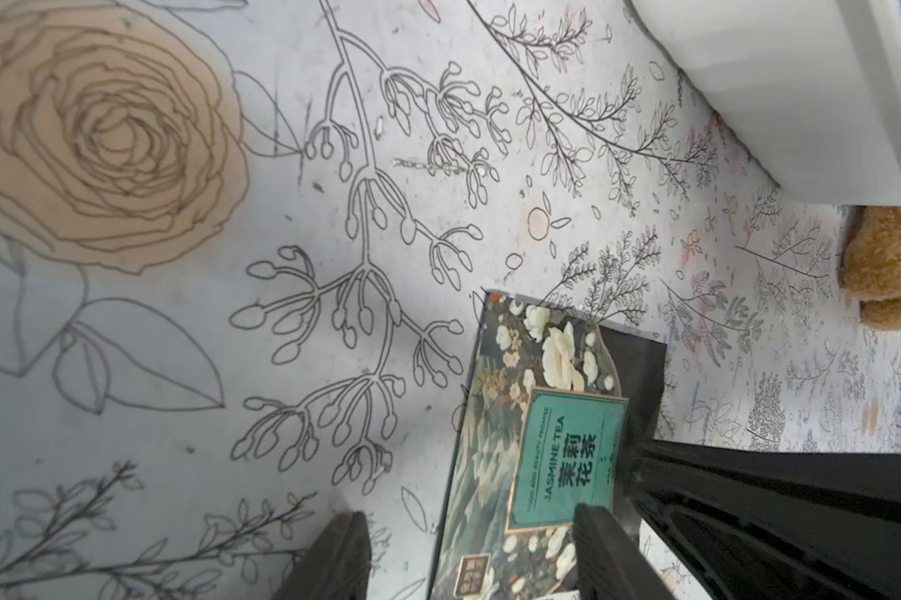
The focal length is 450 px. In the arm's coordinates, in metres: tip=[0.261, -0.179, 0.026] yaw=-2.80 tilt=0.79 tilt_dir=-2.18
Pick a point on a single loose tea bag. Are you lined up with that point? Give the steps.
Single loose tea bag: at (537, 423)
Going straight down, the gripper lands at: (418, 494)
Offset right in the picture ≈ 0.042 m
Offset up in the picture ≈ 0.007 m
Picture right, in the arm's axes = (cos(yaw), sin(yaw)) = (cos(-2.80), sin(-2.80)) = (-0.942, -0.335)
Picture up, in the arm's axes = (-sin(yaw), cos(yaw)) = (0.335, -0.942)
Move = offset right × picture right + offset up × picture up = 0.042 × (-0.942, -0.335) + 0.007 × (0.335, -0.942) = (-0.037, -0.021) m
Goal = tip + move = (0.261, -0.179) + (-0.037, -0.021) = (0.224, -0.200) m
Length of the move = √((-0.037)² + (-0.021)²) = 0.043 m
Lined up (within 0.02 m)? 0.043 ≥ 0.02, so no
